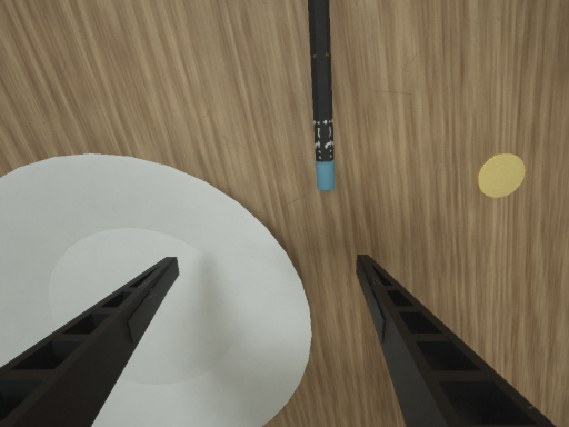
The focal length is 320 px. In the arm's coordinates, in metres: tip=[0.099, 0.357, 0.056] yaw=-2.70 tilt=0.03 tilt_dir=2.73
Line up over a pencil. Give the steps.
Pencil: at (321, 91)
Spot straight below the gripper: (269, 242)
Error right in the image ~ 0.022 m
Error up in the image ~ 0.061 m
Image right, in the arm's axes = (cos(yaw), sin(yaw)) = (cos(-2.70), sin(-2.70)) = (-0.904, -0.427)
Image up, in the arm's axes = (-sin(yaw), cos(yaw)) = (0.427, -0.904)
Move = error right * image right + error up * image up = 0.022 * (-0.904, -0.427) + 0.061 * (0.427, -0.904) = (0.006, -0.065) m
New position = tip + move = (0.099, 0.357) + (0.006, -0.065) = (0.105, 0.292) m
Length of the move = sqrt(0.006**2 + (-0.065)**2) = 0.065 m
Lined up to begin with (within 0.02 m)? 0.065 >= 0.02, so no
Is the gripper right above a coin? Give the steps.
Coin: at (500, 175)
Spot straight below the gripper: (269, 242)
Error right in the image ~ 0.104 m
Error up in the image ~ 0.024 m
Image right, in the arm's axes = (cos(yaw), sin(yaw)) = (cos(-2.70), sin(-2.70)) = (-0.904, -0.427)
Image up, in the arm's axes = (-sin(yaw), cos(yaw)) = (0.427, -0.904)
Move = error right * image right + error up * image up = 0.104 * (-0.904, -0.427) + 0.024 * (0.427, -0.904) = (-0.084, -0.066) m
New position = tip + move = (0.099, 0.357) + (-0.084, -0.066) = (0.015, 0.291) m
Length of the move = sqrt((-0.084)**2 + (-0.066)**2) = 0.107 m
Lined up (within 0.02 m)? 0.107 >= 0.02, so no
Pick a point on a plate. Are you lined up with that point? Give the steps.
Plate: at (207, 319)
Spot straight below the gripper: (269, 242)
Error right in the image ~ -0.036 m
Error up in the image ~ -0.051 m
Image right, in the arm's axes = (cos(yaw), sin(yaw)) = (cos(-2.70), sin(-2.70)) = (-0.904, -0.427)
Image up, in the arm's axes = (-sin(yaw), cos(yaw)) = (0.427, -0.904)
Move = error right * image right + error up * image up = -0.036 * (-0.904, -0.427) + (-0.051) * (0.427, -0.904) = (0.011, 0.061) m
New position = tip + move = (0.099, 0.357) + (0.011, 0.061) = (0.110, 0.418) m
Length of the move = sqrt(0.011**2 + 0.061**2) = 0.062 m
Lined up (within 0.02 m)? 0.062 >= 0.02, so no
